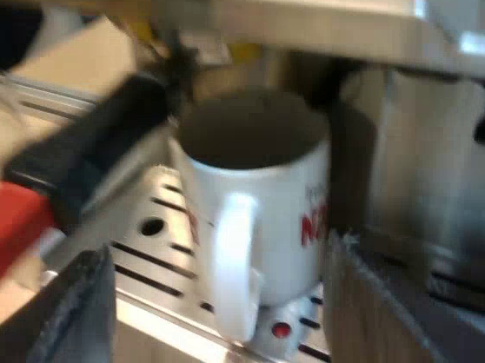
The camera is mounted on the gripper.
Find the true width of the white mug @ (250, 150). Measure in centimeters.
Approximately 7.8 centimeters.
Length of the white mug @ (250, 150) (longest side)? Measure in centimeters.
Approximately 12.8 centimeters.
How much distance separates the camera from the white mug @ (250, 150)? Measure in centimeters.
Approximately 31.3 centimeters.
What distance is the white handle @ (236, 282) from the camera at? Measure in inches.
Approximately 9.5 inches.
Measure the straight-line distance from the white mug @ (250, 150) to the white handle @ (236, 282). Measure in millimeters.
Approximately 96 millimeters.
